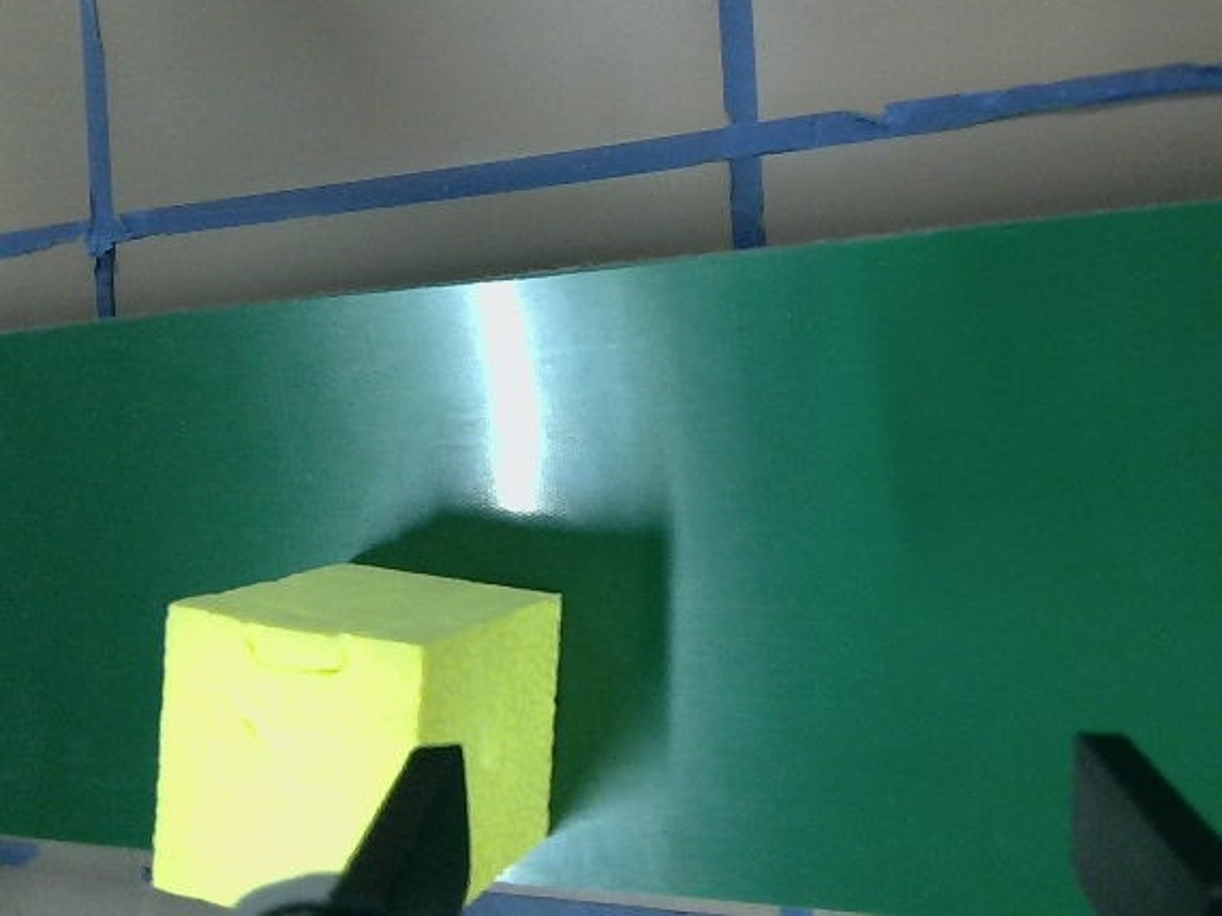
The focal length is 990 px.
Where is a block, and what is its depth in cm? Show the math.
Position in the image: (354, 735)
Edge pixels: (158, 728), (554, 750)
Size in the image = √((554 - 158)² + (750 - 728)²) = 397 px
Physical size ≈ 8.6 cm
Depth = focal length × physical size / size in the image = 990 × 8.6 / 397 = 21.4 cm
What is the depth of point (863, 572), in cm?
21.8
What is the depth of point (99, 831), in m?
0.283
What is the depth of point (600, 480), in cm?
23.5
